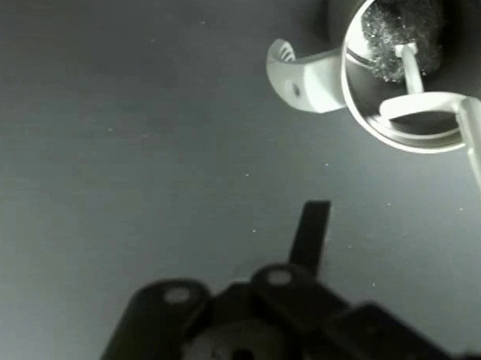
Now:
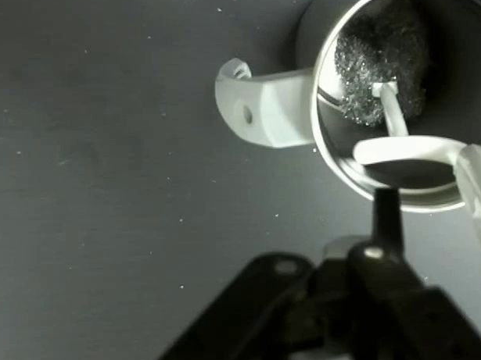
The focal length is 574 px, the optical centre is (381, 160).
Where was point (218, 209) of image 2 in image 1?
[276, 164]
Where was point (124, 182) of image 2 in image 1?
[196, 148]
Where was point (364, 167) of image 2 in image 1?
[390, 121]
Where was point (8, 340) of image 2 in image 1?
[119, 286]
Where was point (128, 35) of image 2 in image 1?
[185, 23]
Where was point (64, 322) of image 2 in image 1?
[161, 267]
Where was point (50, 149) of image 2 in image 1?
[133, 126]
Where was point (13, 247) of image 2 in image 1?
[114, 210]
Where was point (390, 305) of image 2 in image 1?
on the gripper
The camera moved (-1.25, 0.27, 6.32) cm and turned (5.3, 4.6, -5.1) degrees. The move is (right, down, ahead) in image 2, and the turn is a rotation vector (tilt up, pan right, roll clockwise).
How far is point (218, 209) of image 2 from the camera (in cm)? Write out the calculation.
Match in image 1: (276, 164)
Lens distortion: small
With the camera's turn undone = (276, 164) rotated by (-5.3, -4.6, 5.1) degrees = (225, 206)
Parallax in x = 225 − 218 = 7 px, too small to triangulate
Depth by eye ≈ 44.0 cm
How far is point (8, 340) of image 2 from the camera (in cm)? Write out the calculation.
Match in image 1: (119, 286)
Lens distortion: small
With the camera's turn undone = (119, 286) rotated by (-5.3, -4.6, 5.1) degrees = (40, 322)
Parallax in x = 40 − 8 = 32 px
Pixels from centre = 40 − 381 = -341 px
Depth = (focal length × move right − pixels from centre × move ahead) ÷ parallax = (574 × (-1.25) − (-341) × 6.32) ÷ 32 = (-717.5 − (-2155.12)) ÷ 32 = 1437.62 ÷ 32 = 44.9 cm
